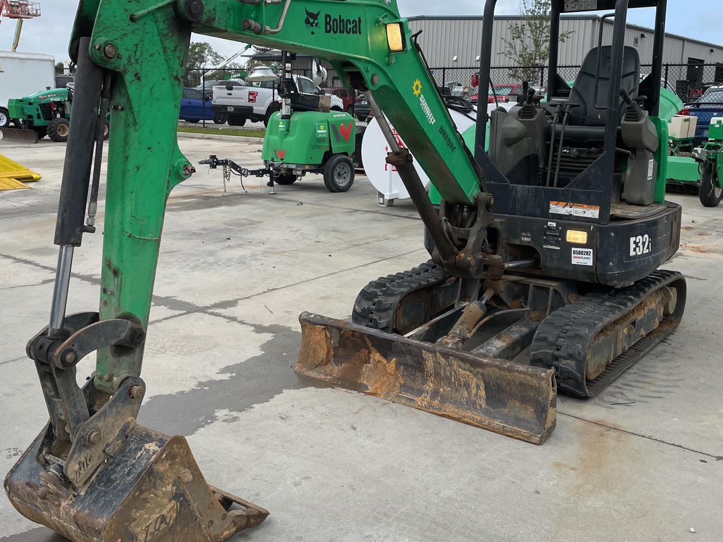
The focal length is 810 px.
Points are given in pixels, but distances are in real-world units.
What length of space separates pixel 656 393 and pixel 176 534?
10.6ft

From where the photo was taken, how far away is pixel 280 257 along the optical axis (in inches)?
339

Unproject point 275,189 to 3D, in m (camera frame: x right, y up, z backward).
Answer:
(-1.48, 1.39, -13.82)

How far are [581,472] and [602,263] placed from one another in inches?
59.7

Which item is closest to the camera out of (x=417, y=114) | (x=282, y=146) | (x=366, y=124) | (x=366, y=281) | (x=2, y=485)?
(x=2, y=485)

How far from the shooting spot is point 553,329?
492cm

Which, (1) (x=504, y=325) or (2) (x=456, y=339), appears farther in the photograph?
(1) (x=504, y=325)

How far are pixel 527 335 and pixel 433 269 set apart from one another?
0.91 metres

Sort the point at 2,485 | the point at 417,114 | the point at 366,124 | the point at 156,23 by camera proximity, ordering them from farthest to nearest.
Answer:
the point at 366,124 → the point at 417,114 → the point at 2,485 → the point at 156,23

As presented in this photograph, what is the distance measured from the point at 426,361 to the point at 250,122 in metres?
29.6

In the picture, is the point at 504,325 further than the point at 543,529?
Yes

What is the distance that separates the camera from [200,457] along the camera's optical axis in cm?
410

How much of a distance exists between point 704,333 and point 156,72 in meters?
4.91

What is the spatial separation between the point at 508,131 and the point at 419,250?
11.9 ft

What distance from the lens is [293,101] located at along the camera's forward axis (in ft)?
43.5

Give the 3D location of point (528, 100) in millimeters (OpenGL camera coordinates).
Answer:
(1227, 1250, -5916)

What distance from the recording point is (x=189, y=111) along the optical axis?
3073cm

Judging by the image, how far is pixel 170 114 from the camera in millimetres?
3119

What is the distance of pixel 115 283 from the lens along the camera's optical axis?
121 inches

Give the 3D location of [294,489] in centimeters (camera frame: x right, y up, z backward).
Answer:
(-31, -101, -381)

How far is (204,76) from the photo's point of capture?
33.1 metres

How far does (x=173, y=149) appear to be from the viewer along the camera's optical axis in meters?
3.15

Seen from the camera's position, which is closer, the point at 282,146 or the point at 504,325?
the point at 504,325
